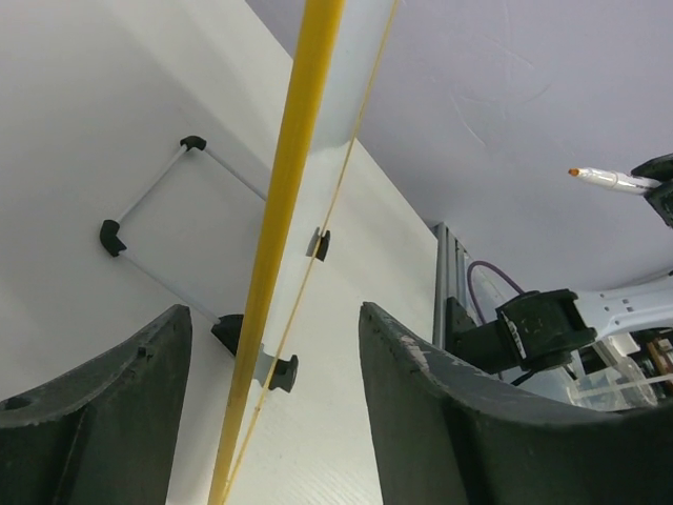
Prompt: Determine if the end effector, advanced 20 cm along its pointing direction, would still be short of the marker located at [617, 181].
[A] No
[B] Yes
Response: [A] No

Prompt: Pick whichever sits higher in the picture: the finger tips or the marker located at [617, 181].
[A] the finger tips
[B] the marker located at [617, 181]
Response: [B] the marker located at [617, 181]

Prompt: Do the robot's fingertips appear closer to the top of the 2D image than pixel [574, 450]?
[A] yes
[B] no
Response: [A] yes

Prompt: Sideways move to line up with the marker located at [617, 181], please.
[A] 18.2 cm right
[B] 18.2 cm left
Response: [A] 18.2 cm right

